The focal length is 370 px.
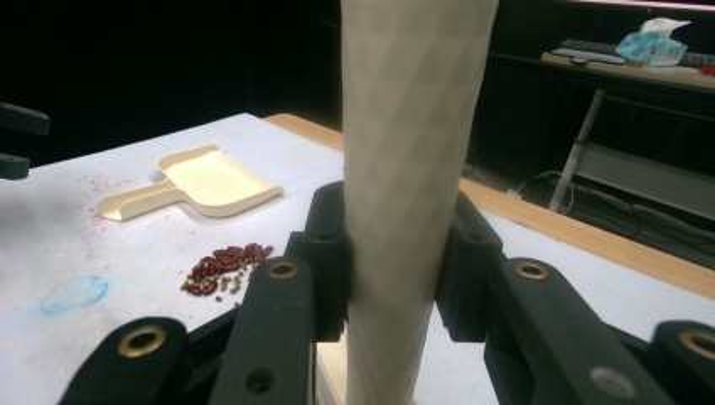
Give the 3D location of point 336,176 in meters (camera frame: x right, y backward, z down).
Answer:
(-0.029, -0.530, -0.037)

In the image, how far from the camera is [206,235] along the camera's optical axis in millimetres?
399

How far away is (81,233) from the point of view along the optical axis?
1.270ft

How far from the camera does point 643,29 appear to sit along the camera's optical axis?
3.555 ft

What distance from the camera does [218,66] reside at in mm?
1264

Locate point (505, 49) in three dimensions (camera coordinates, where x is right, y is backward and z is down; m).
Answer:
(0.723, -1.780, -0.743)

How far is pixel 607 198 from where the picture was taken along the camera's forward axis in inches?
69.08

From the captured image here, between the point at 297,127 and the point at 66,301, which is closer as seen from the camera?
the point at 66,301

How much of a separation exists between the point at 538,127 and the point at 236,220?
161.5 cm

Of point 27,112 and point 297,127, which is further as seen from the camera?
point 297,127

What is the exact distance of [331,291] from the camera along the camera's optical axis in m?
0.079

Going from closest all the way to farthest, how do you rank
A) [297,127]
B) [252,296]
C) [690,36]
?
1. [252,296]
2. [297,127]
3. [690,36]

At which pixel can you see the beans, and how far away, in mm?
(226, 270), 351 mm

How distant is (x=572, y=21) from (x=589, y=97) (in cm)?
32.7

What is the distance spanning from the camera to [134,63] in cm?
103.6

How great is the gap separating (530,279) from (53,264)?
1.407ft

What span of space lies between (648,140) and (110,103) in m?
1.815

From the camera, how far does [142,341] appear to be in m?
0.058
